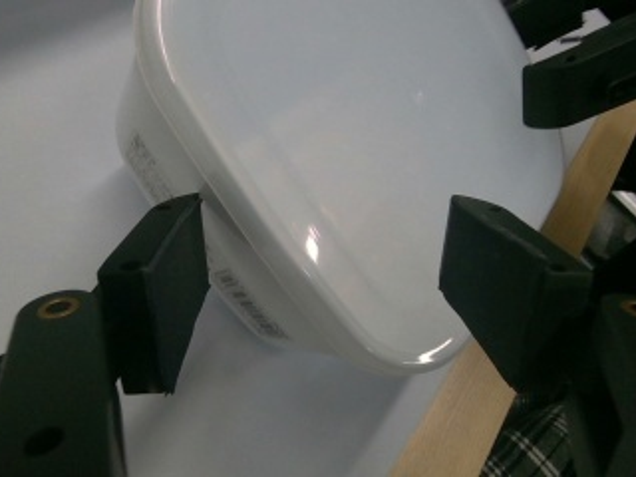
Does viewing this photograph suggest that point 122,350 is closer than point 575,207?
Yes

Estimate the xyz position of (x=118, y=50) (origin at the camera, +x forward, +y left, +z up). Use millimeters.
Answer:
(168, 80, 76)

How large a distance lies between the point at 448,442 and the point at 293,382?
83 mm

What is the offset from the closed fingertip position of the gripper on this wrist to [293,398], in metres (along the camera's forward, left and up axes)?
(0.035, 0.013, -0.049)

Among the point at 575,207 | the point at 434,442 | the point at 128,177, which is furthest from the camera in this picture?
the point at 575,207

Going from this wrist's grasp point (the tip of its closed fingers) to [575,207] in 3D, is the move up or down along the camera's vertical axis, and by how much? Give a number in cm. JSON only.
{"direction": "up", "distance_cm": 2.6}

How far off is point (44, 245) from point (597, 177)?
341 mm

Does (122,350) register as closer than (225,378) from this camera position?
Yes

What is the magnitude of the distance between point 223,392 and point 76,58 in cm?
13.6

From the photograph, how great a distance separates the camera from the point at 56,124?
0.146 m

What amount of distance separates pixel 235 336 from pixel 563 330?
0.349 ft

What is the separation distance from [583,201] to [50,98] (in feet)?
1.013

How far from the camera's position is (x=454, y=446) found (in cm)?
18.7

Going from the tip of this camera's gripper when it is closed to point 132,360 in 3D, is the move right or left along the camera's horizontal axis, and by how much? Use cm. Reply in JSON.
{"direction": "left", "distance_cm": 3.3}

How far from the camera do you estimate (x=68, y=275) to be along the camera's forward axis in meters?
0.130

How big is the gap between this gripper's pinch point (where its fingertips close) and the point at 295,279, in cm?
2.8

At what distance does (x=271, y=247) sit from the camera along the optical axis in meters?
0.084

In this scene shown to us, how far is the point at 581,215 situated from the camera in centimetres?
28.6

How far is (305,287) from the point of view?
0.284 feet

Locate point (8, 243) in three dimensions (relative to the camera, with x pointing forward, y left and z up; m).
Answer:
(0.126, 0.095, -0.002)

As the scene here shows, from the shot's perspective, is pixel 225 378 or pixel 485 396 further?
pixel 485 396

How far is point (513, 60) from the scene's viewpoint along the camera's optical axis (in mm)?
170

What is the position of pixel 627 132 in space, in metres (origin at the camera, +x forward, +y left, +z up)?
(0.367, -0.254, 0.088)

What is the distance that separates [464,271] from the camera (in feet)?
0.272

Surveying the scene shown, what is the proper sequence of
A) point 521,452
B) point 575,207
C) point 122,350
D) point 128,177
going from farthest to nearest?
point 575,207 > point 521,452 > point 128,177 > point 122,350

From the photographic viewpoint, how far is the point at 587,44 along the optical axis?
12.8 cm

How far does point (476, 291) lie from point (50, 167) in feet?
0.451
